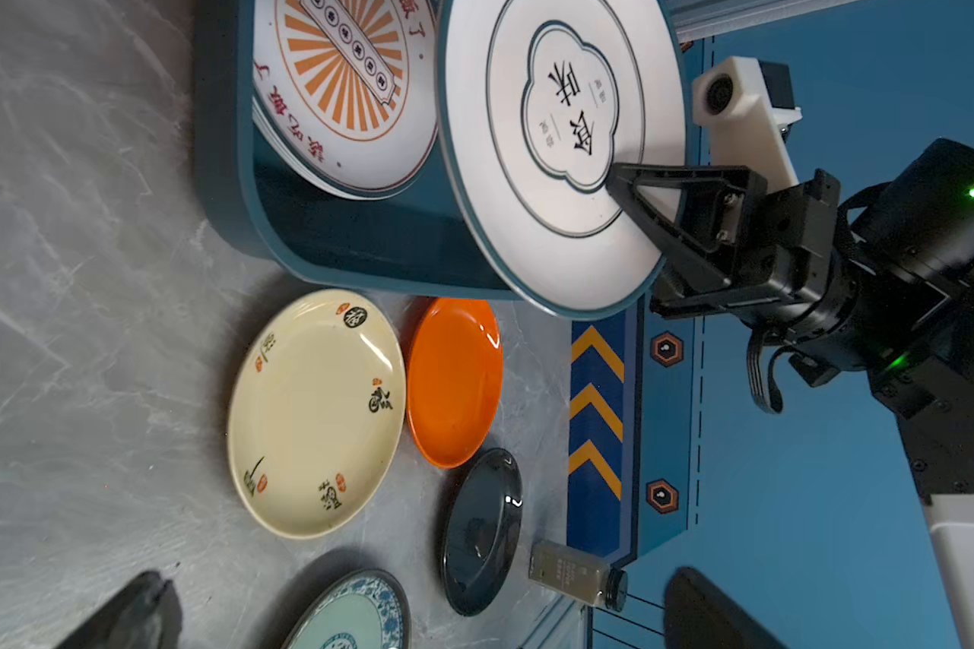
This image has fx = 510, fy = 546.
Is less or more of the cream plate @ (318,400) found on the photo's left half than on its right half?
more
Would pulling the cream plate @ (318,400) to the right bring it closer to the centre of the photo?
yes
